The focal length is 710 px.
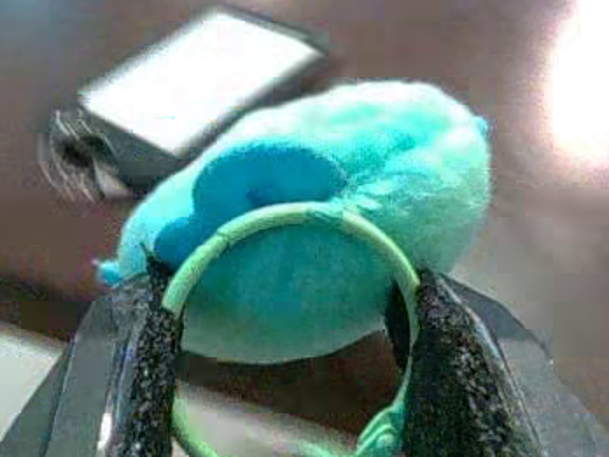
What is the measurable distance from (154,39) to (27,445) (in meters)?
0.248

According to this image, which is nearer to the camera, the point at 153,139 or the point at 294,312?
the point at 294,312

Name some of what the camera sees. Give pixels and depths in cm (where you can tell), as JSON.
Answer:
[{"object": "light green ring", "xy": [291, 342]}, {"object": "turquoise plush keychain", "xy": [331, 209], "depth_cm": 10.2}]

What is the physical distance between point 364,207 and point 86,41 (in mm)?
231

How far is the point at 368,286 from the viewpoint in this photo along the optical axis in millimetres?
108

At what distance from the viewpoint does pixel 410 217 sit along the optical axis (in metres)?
0.108

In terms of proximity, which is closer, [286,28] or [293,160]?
[293,160]

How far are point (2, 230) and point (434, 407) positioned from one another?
6.36 inches

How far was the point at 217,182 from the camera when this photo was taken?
10.5 centimetres

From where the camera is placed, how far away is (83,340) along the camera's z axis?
8.8 cm

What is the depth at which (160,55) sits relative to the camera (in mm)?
281

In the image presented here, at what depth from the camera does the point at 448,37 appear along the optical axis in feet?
0.945

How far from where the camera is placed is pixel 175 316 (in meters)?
0.097

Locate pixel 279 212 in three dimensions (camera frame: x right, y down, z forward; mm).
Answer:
(-4, -2, 101)

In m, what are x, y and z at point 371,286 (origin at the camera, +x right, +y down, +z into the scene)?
(0.010, 0.009, 0.108)

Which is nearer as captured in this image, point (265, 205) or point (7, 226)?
point (265, 205)

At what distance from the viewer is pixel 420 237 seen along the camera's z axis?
0.110 m
